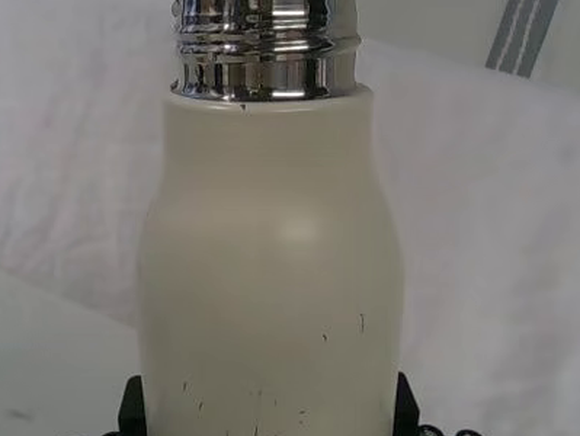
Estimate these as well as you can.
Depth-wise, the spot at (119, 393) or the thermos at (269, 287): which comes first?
The thermos at (269, 287) is closest.
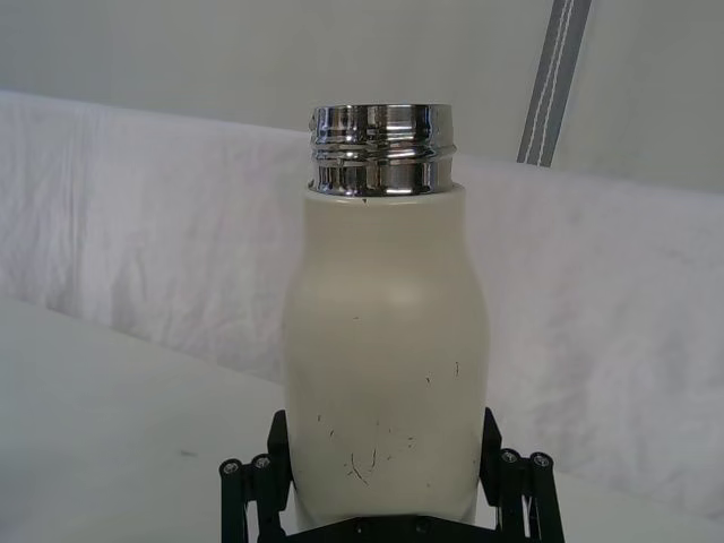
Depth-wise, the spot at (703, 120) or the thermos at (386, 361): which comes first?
The thermos at (386, 361) is closest.
